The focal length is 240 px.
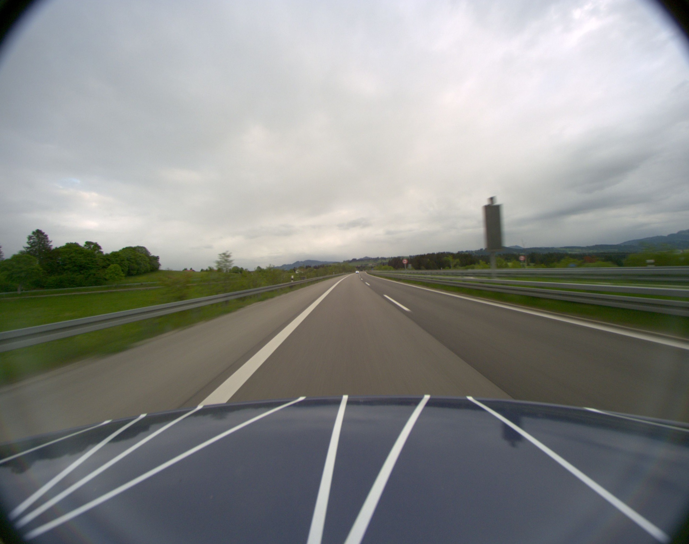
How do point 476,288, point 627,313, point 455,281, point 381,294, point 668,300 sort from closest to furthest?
point 668,300 < point 627,313 < point 476,288 < point 381,294 < point 455,281

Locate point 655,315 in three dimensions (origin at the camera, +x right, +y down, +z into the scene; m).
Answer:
(6.93, 0.92, 5.41)

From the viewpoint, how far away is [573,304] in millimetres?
7381

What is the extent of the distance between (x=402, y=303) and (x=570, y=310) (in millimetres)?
6093

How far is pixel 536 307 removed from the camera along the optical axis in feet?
27.8

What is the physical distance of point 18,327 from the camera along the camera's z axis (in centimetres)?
7455

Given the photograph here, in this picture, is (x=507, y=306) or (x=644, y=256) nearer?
(x=507, y=306)

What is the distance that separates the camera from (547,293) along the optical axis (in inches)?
330

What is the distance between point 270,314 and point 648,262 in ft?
103

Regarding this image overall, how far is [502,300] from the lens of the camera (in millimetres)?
10604

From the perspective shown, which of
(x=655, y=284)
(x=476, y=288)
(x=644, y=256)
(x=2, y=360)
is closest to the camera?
(x=2, y=360)

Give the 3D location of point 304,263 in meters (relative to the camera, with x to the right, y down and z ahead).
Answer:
(-11.77, -3.19, 68.82)

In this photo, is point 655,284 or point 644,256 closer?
point 655,284

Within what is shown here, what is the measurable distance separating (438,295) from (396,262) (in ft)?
76.1

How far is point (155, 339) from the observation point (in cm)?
645

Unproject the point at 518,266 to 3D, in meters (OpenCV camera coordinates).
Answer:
(31.61, -1.50, 44.22)

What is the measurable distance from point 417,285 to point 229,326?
18.6m

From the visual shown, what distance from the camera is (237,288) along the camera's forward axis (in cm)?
2616

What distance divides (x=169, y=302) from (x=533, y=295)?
860 inches

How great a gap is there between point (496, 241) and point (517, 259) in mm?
30145

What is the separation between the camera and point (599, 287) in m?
8.15

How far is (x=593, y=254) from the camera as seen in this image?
33922 millimetres
